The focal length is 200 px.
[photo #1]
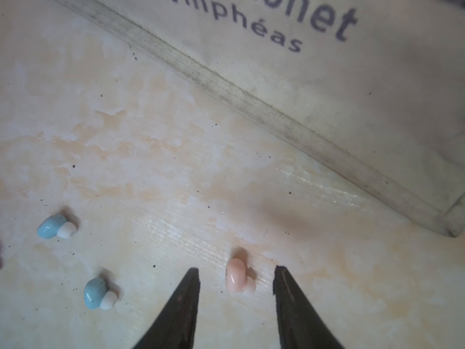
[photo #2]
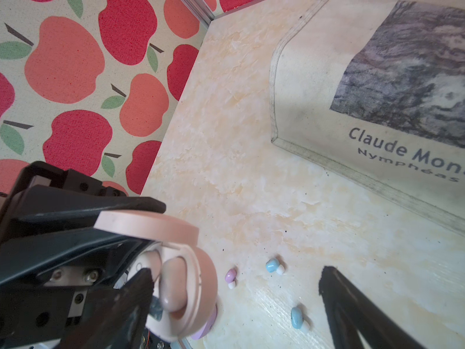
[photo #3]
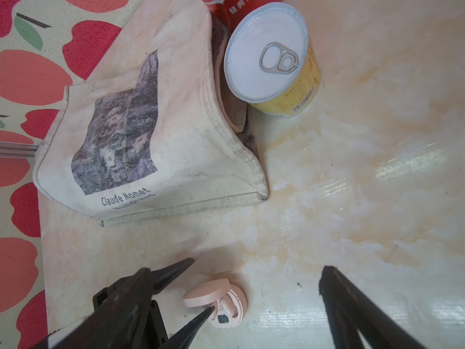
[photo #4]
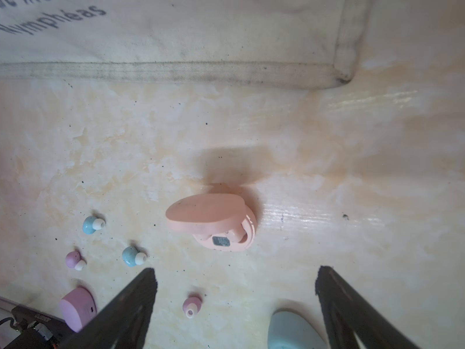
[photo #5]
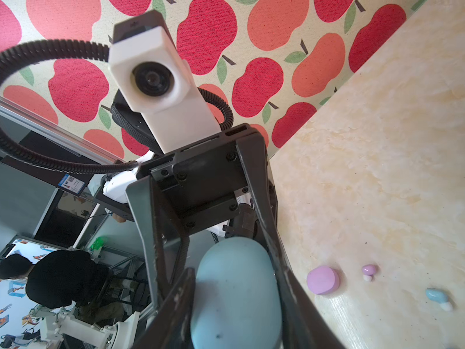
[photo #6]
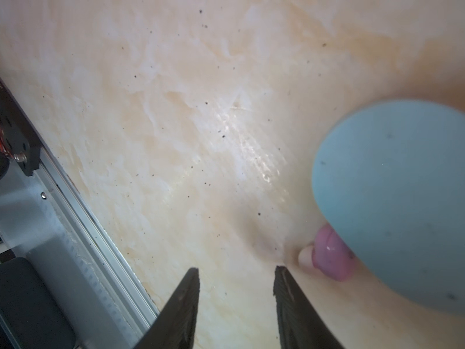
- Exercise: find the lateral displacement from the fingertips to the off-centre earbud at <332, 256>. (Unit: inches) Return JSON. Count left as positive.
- {"left_in": -1.6}
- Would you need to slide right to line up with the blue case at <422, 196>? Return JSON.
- {"value": true}
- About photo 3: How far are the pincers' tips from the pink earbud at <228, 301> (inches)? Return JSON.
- {"value_in": 5.9}
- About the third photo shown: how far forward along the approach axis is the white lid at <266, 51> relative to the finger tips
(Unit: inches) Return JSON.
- {"value_in": 4.8}
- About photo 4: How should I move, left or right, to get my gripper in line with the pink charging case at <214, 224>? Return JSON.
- {"value": "left"}
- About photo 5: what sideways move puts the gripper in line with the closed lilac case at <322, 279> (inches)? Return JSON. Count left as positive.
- {"left_in": -6.4}
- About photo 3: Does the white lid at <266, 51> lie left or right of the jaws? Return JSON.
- {"value": "right"}
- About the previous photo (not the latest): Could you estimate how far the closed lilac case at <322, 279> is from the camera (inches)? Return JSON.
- {"value_in": 14.5}
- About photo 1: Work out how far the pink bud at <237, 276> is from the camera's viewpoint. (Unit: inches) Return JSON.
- {"value_in": 5.6}
